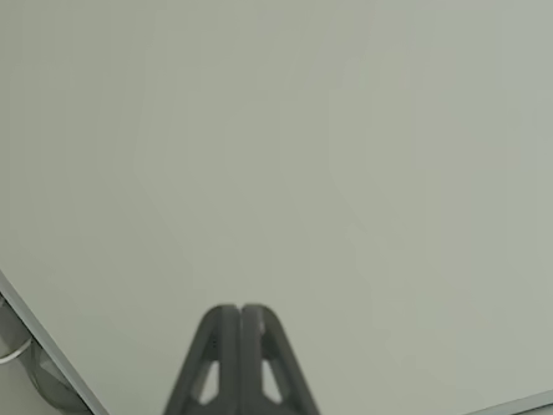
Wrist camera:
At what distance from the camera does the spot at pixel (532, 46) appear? The spot at pixel (532, 46) sits about 67.3 centimeters away.
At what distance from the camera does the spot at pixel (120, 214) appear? The spot at pixel (120, 214) sits about 75.2 centimeters away.
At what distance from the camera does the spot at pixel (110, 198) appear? The spot at pixel (110, 198) sits about 74.3 centimeters away.
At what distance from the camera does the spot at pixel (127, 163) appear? The spot at pixel (127, 163) sits about 72.6 centimeters away.
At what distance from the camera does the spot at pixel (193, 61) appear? The spot at pixel (193, 61) sits about 67.9 centimeters away.
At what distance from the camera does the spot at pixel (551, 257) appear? The spot at pixel (551, 257) sits about 77.2 centimeters away.
